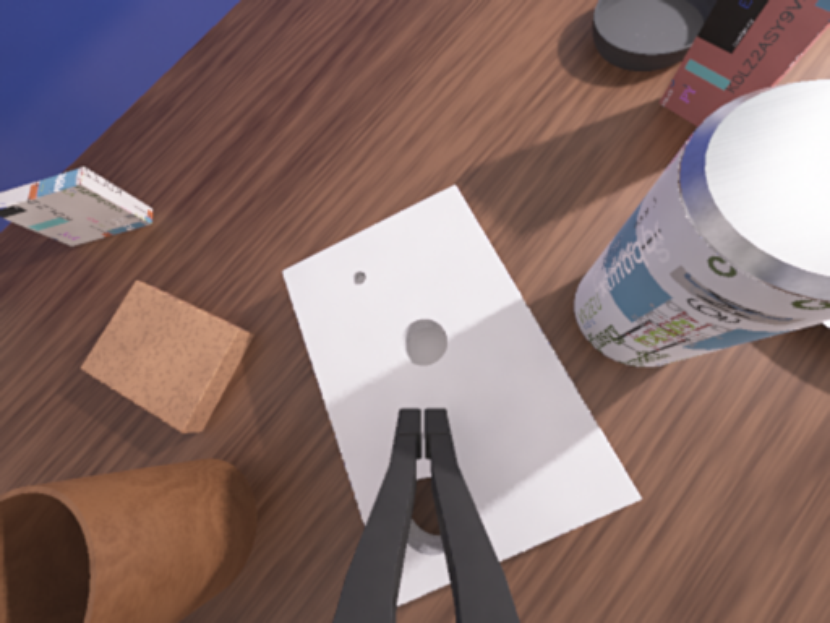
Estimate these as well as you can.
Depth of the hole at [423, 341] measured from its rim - 0.8 inches
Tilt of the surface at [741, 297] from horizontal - 90 degrees
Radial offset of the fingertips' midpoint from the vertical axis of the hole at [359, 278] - 3.7 inches
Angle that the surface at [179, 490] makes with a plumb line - 1 degree
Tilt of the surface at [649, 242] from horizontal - 90 degrees
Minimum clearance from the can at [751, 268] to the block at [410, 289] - 1.0 inches
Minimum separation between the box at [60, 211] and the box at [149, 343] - 2.4 inches
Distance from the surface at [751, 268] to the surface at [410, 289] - 5.6 inches
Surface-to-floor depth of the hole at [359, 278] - 0.3 inches
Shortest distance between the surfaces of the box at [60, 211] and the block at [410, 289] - 6.3 inches
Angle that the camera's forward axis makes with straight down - 20 degrees
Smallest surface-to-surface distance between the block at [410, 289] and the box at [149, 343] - 1.7 inches
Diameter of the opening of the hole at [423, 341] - 1.1 inches
